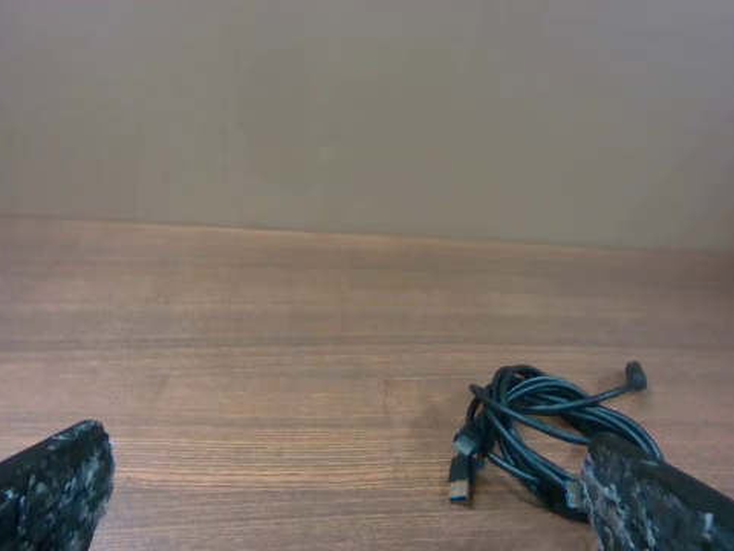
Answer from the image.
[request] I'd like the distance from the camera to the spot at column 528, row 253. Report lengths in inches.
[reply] 25.0 inches
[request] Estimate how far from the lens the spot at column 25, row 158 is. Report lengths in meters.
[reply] 0.547 meters
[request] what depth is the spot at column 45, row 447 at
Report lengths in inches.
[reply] 3.0 inches
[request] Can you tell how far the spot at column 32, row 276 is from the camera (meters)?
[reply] 0.462 meters
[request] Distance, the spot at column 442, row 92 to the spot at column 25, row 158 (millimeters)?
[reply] 479 millimeters
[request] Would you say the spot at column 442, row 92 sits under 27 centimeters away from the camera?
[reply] no
